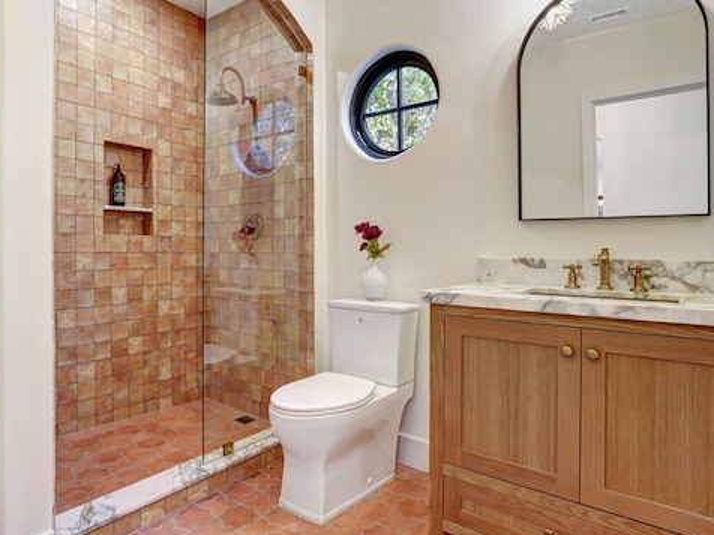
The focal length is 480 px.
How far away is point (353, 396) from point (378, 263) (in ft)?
2.54

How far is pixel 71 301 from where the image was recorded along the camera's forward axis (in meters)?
2.58

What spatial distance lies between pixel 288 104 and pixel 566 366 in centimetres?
188

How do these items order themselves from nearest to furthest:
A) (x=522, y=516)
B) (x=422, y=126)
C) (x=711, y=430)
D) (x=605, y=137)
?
1. (x=711, y=430)
2. (x=522, y=516)
3. (x=605, y=137)
4. (x=422, y=126)

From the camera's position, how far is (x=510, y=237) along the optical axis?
213cm

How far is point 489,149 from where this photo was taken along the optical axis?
7.10 ft

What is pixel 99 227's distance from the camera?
2.67 metres

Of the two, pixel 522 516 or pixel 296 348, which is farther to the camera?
pixel 296 348

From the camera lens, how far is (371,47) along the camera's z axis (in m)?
2.50

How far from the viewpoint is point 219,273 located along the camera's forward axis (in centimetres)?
250

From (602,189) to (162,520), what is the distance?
2.16m

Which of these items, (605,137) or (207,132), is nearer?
(605,137)

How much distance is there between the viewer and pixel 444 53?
2262mm

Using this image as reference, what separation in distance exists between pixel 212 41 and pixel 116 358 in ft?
6.23

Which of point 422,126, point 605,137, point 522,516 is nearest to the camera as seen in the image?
point 522,516

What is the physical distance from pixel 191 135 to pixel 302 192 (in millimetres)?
1096

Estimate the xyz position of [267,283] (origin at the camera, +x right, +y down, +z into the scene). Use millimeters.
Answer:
(-486, 87, 2552)

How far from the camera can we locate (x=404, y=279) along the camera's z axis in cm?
243

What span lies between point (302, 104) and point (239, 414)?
1689 mm

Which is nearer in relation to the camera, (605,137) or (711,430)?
(711,430)

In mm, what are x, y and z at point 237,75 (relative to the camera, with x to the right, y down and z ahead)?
(-635, -1019, 2452)

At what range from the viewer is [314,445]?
6.13ft

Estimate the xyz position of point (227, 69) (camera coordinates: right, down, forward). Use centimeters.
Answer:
(-68, -104, 242)
